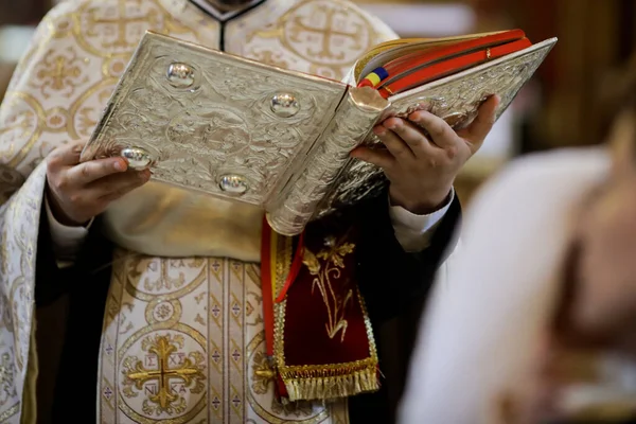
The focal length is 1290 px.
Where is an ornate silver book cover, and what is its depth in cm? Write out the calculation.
Location: (272, 124)
Endpoints: (91, 137), (508, 105)
Apparent size = sqrt((508 - 91)^2 + (137 - 105)^2) = 418 px
Physical size: about 44.2 cm
Distance = focal length * physical size / apparent size = 1290 * 44.2 / 418 = 136.4 cm
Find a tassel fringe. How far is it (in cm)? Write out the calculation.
Location: (331, 385)
Endpoints: (287, 389), (378, 381)
Apparent size = sqrt((378 - 287)^2 + (389 - 381)^2) = 91 px
Physical size: about 10.7 cm
Distance = focal length * physical size / apparent size = 1290 * 10.7 / 91 = 151.7 cm
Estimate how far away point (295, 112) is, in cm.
133.7
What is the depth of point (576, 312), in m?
0.87
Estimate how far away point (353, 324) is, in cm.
153.5
